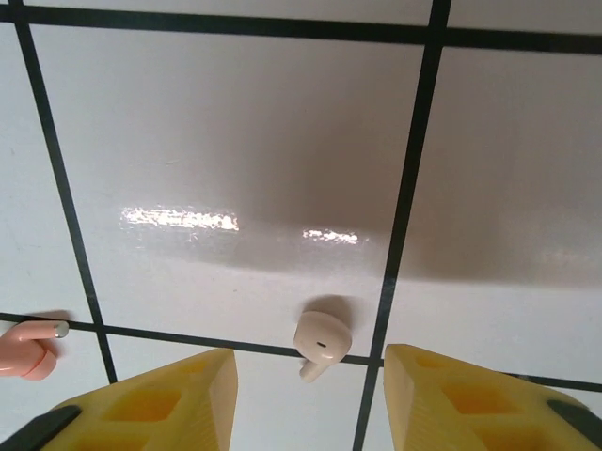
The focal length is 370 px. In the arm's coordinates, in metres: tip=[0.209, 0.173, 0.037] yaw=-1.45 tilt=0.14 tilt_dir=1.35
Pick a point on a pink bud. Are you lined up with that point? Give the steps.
Pink bud: at (27, 346)
Spot straight below the gripper: (318, 301)
Error right in the image ≈ -0.106 m
Error up in the image ≈ -0.022 m
Image right, in the arm's axes = (cos(yaw), sin(yaw)) = (cos(-1.45), sin(-1.45)) = (0.121, -0.993)
Image up, in the arm's axes = (-sin(yaw), cos(yaw)) = (0.993, 0.121)
Move = error right · image right + error up · image up = -0.106 · (0.121, -0.993) + (-0.022) · (0.993, 0.121) = (-0.035, 0.103) m
Target = tip + move = (0.209, 0.173) + (-0.035, 0.103) = (0.174, 0.276) m
Distance to move = √((-0.035)² + 0.103²) = 0.109 m
Lined up (within 0.02 m)? 0.109 ≥ 0.02, so no
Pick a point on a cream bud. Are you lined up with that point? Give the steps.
Cream bud: at (322, 340)
Spot straight below the gripper: (318, 301)
Error right in the image ≈ 0.002 m
Error up in the image ≈ -0.011 m
Image right, in the arm's axes = (cos(yaw), sin(yaw)) = (cos(-1.45), sin(-1.45)) = (0.121, -0.993)
Image up, in the arm's axes = (-sin(yaw), cos(yaw)) = (0.993, 0.121)
Move = error right · image right + error up · image up = 0.002 · (0.121, -0.993) + (-0.011) · (0.993, 0.121) = (-0.011, -0.003) m
Target = tip + move = (0.209, 0.173) + (-0.011, -0.003) = (0.198, 0.170) m
Distance to move = √((-0.011)² + (-0.003)²) = 0.011 m
Lined up (within 0.02 m)? 0.011 < 0.02, so yes
